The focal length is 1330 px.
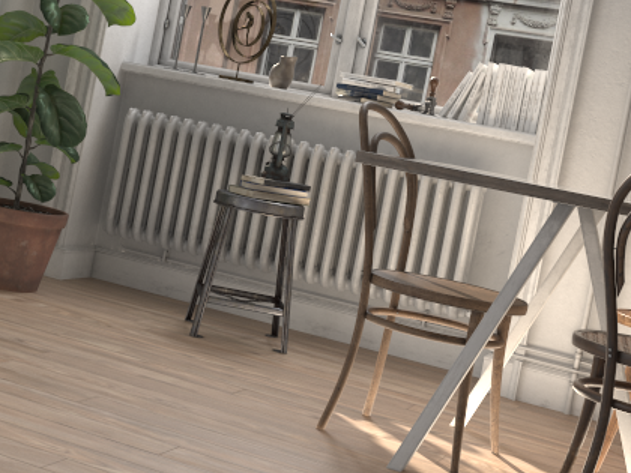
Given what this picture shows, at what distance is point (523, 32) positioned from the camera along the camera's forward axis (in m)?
5.39

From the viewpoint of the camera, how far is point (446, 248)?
5.08 m

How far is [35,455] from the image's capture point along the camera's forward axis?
114 inches

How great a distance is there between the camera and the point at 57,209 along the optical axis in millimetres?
5148

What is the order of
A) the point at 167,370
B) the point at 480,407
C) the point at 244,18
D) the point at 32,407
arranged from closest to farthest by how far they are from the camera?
the point at 32,407 → the point at 167,370 → the point at 480,407 → the point at 244,18

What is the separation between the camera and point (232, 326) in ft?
17.0

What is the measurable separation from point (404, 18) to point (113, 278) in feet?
5.40

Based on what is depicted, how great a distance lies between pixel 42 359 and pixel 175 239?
62.9 inches

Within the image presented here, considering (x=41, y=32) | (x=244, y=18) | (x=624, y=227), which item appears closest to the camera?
(x=624, y=227)

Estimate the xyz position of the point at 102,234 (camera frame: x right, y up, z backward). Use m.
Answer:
(-0.92, 0.00, -5.71)

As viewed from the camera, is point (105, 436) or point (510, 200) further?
point (510, 200)

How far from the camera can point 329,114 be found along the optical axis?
5.40 m

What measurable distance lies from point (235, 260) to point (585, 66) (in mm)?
1538

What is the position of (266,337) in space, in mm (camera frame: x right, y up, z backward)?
(-188, -380, -5115)

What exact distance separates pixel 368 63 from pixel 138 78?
0.98 metres

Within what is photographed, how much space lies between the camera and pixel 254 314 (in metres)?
5.49

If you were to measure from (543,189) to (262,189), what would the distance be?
71.9 inches

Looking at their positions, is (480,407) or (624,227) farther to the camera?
(480,407)

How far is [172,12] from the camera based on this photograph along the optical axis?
5832 millimetres

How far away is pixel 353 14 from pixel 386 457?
2.46 metres

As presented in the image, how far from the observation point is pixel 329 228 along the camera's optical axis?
5215 mm

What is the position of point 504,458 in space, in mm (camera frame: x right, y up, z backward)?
(520, -618, -3901)
